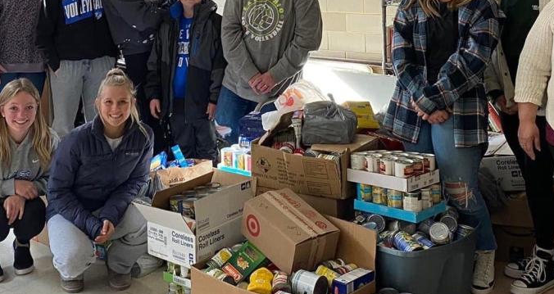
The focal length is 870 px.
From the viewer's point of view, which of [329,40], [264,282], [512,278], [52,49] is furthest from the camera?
[329,40]

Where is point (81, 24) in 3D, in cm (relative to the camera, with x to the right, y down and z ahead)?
(-99, -62, 441)

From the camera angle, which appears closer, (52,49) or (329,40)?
(52,49)

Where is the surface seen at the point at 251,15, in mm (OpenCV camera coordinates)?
(-122, -623, 4091)

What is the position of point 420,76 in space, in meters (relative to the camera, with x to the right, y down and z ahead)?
(0.55, -0.27, 3.32)

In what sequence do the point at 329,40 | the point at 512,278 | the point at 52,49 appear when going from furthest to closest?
the point at 329,40, the point at 52,49, the point at 512,278

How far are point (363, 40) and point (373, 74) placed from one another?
32 cm

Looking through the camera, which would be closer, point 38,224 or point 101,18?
point 38,224

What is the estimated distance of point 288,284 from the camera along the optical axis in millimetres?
3035

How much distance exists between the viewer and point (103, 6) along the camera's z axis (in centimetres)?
444

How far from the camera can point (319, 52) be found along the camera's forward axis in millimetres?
5659

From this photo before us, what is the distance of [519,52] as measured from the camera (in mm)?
3379

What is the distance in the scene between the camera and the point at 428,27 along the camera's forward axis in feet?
10.8

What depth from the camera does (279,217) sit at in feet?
10.5

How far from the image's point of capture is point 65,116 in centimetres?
453

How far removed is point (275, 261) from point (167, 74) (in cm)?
157

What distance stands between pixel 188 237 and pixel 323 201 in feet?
1.80

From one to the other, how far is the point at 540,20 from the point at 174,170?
75.6 inches

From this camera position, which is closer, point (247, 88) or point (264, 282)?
point (264, 282)

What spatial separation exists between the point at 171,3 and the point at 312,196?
1.50 metres

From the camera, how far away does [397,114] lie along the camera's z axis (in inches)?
136

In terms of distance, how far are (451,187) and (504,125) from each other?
38 cm

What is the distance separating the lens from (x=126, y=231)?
12.1 feet
